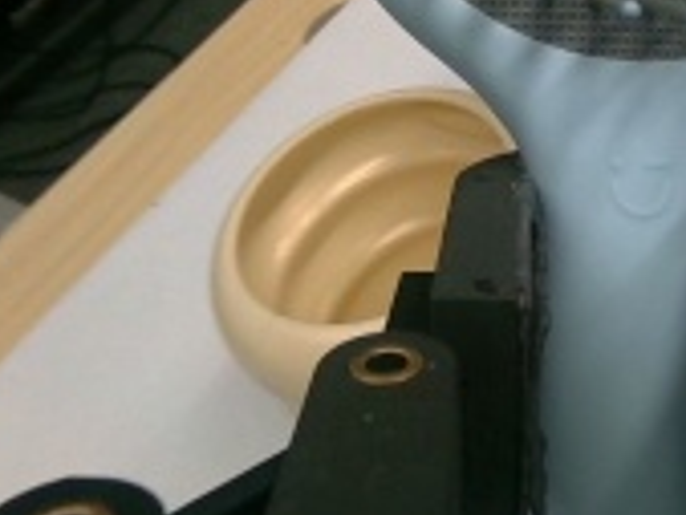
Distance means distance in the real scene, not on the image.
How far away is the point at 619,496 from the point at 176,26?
1835mm

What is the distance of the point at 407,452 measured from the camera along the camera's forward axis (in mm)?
62

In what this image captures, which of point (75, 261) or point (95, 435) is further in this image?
point (75, 261)

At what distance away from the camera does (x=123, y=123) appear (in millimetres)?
516

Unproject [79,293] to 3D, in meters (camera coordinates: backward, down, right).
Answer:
(-0.414, 0.014, -0.109)

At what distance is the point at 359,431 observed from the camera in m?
0.065

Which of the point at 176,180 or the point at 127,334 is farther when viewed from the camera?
the point at 176,180

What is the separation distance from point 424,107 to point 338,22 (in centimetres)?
22.8

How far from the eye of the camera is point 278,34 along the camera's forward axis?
51.5 cm

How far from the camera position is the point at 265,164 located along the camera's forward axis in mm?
264

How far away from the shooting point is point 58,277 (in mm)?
459

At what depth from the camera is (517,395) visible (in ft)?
0.246

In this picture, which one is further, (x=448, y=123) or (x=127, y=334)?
(x=127, y=334)

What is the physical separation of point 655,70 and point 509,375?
0.035 m

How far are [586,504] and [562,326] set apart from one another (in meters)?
0.018

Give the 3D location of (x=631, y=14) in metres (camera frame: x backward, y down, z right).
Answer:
(-0.081, -0.024, 0.028)

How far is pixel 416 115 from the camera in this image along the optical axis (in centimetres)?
26.0

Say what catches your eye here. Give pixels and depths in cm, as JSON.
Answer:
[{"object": "bowl", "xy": [347, 233], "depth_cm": 28.8}]
